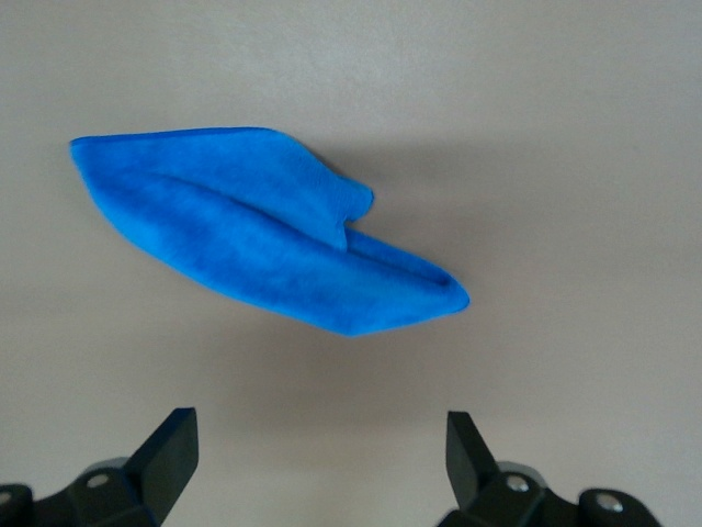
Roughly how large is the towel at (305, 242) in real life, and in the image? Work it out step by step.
Actual size ≈ 31.1 cm
Edges: (108, 136), (440, 315)
Size in the image = √((440 - 108)² + (315 - 136)²) = 377 px
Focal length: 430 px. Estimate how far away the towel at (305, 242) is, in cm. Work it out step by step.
Depth = focal length × actual size / size in the image = 430 × 31.1 / 377 = 35.5 cm
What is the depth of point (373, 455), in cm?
45.5
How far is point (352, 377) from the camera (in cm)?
42.1
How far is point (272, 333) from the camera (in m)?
0.404
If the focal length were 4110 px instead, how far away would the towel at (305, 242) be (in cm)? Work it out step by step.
Depth = focal length × actual size / size in the image = 4110 × 31.1 / 377 = 339.0 cm
